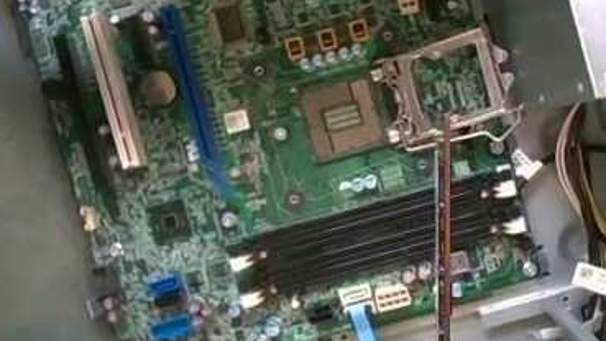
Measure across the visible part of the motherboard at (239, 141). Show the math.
Physical size ≈ 24.9 cm
Edges: (73, 181), (509, 79)
Size in the image = √((509 - 73)² + (181 - 79)²) = 448 px
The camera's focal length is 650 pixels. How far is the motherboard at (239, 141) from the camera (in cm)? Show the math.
Depth = focal length · physical size / size in the image = 650 · 24.9 / 448 = 36.1 cm
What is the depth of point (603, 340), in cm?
34.9
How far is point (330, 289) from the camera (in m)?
0.368
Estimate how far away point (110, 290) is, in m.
0.360
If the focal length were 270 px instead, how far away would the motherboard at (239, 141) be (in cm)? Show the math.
Depth = focal length · physical size / size in the image = 270 · 24.9 / 448 = 15.0 cm
